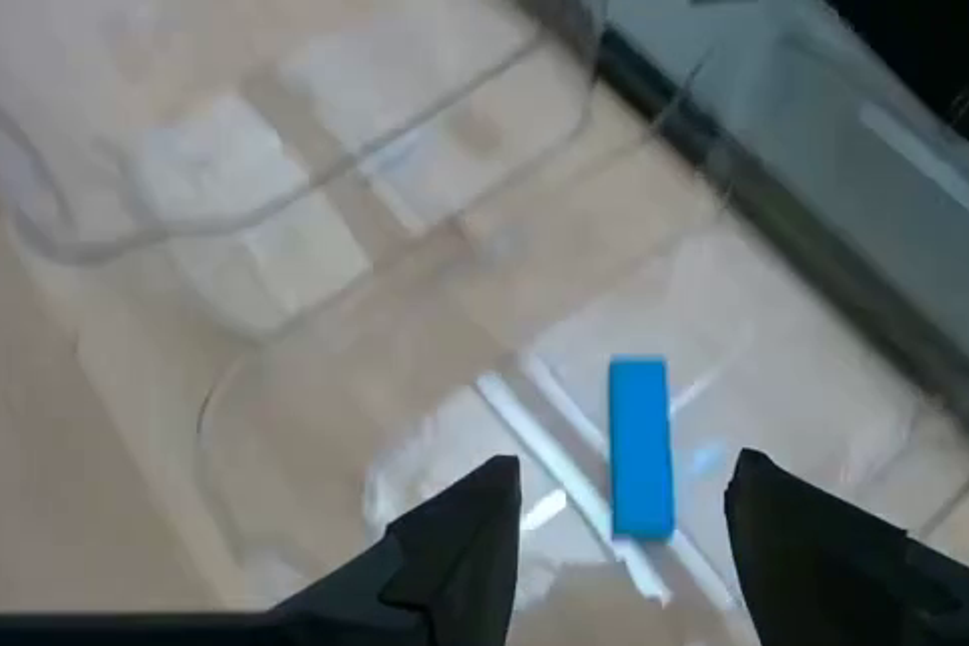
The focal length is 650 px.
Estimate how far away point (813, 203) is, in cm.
32.3
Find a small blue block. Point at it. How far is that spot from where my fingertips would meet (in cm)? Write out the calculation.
Where the fingertips would meet: pixel (632, 475), depth ≈ 10.9 cm
Small blue block: pixel (638, 374), depth ≈ 28.5 cm
Forward = object depth - fingertip depth = 28.5 - 10.9 = 17.6 cm
Right of the fingertips ≈ 2.0 cm
Down from the fingertips ≈ -1.4 cm
Straight-line distance = √(forward² + right² + down²) = √(17.6² + 2.0² + (-1.4)²) = 17.8 cm
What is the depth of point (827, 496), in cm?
8.6
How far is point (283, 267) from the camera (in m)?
0.328
